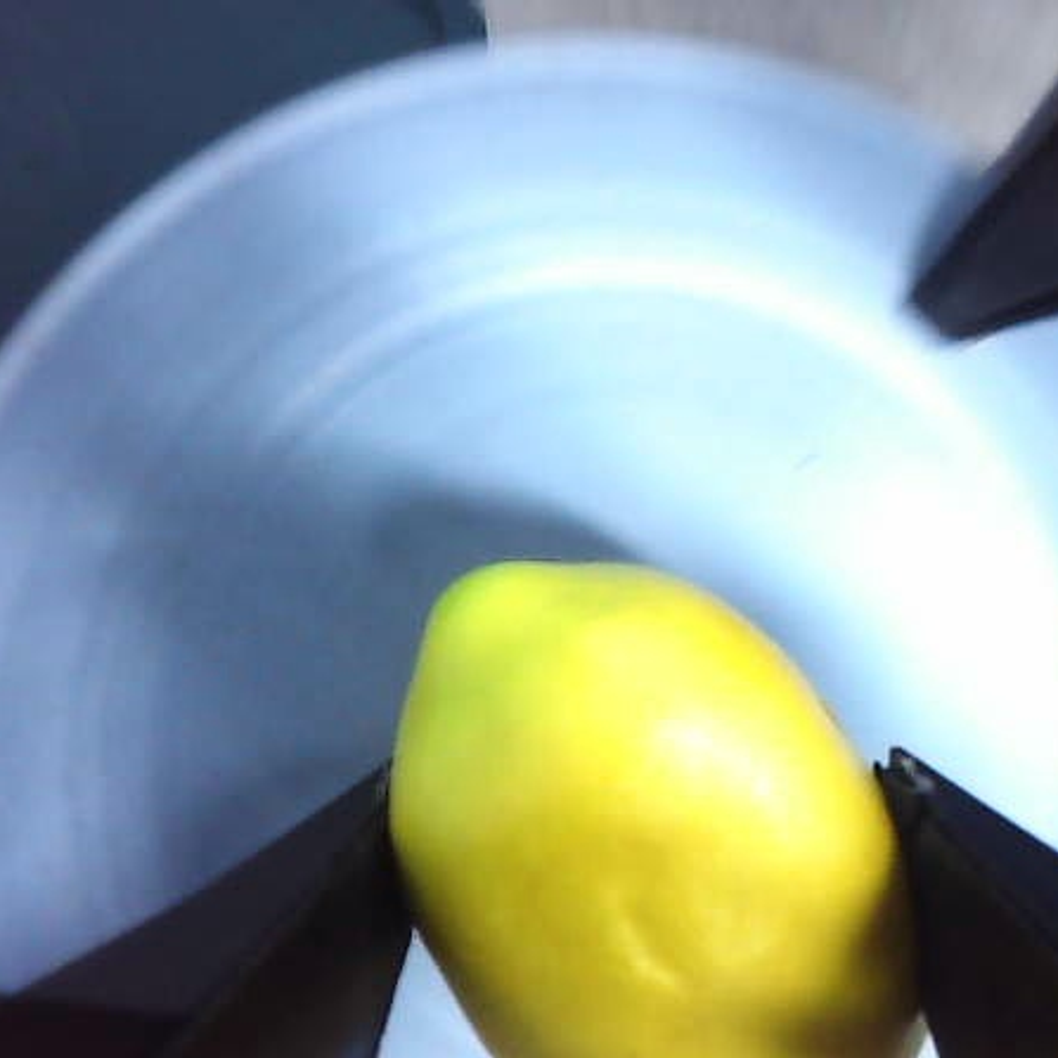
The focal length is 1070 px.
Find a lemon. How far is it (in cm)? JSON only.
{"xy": [640, 827], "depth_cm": 10.6}
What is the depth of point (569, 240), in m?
0.189
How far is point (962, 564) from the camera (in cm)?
19.2
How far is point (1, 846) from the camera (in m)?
0.155
